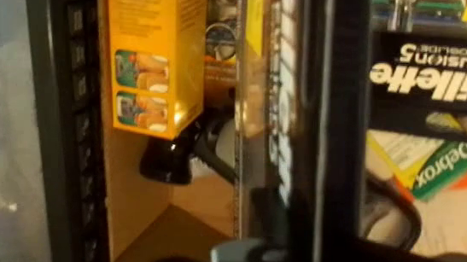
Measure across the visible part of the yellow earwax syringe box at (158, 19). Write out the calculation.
True size ≈ 5.6 cm
Endpoints: (108, 19), (205, 19)
Size in pixels = 205 − 108 = 97 px
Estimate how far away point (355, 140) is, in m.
0.141
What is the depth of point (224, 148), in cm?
41.6
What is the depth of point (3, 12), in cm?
45.8
